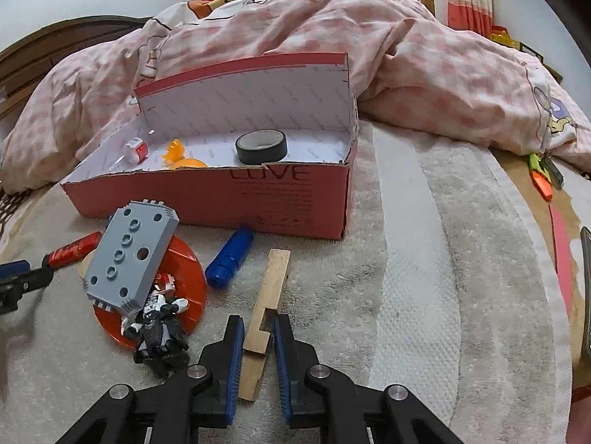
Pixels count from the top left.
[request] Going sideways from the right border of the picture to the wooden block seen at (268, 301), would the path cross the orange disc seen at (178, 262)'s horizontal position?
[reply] No
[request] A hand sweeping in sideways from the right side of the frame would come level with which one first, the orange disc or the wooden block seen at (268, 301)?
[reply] The wooden block
